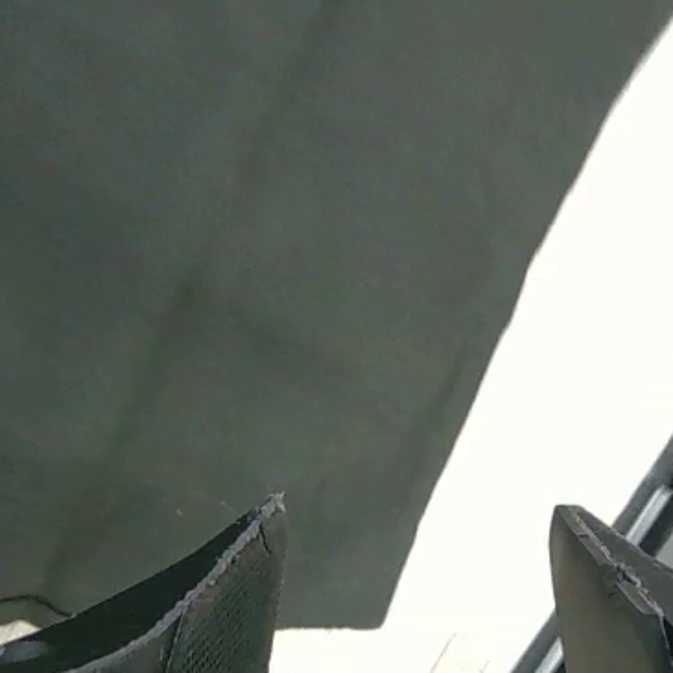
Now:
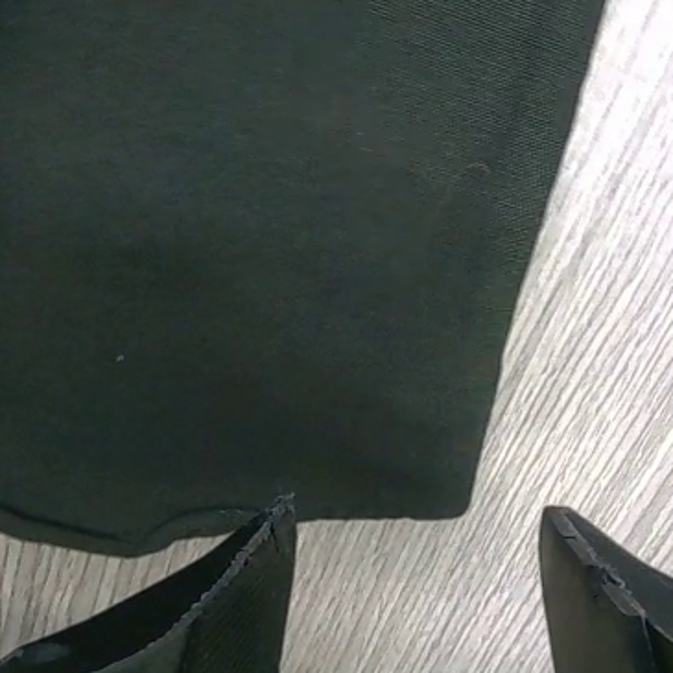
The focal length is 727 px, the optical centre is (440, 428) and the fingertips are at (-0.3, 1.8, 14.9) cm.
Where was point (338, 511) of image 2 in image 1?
[304, 620]
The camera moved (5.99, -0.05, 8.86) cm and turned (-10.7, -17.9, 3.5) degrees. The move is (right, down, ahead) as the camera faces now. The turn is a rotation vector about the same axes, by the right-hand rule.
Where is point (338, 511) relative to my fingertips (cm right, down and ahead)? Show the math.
Match in image 1: (304, 620)
Lens distortion: small
Corrected for the turn = (304, 620) rotated by (10.7, 17.9, -3.5) degrees = (542, 479)
Shift in x = 542 - 338 = 204 px
Pixels from centre = 542 - 440 = 102 px
Depth = (focal length * move right - pixels from centre * move ahead) / shift = (727 * 5.99 - 102 * 8.86) / 204 = (4354.73 - 903.72) / 204 = 3451.01 / 204 = 16.9 cm
Right of the camera = (x - centre x) * depth / focal length = (338 - 440) * 16.9 / 727 = -2.4 cm
Down from the camera = (y - centre y) * depth / focal length = (511 - 428) * 16.9 / 727 = 1.9 cm
Offset = (right, down, depth) - fingertips = (-2.4, 1.9, 16.9) - (-0.3, 1.8, 14.9) = (-2.1, 0.1, 2.0) cm
Would closing now pinch that exact spot? maybe
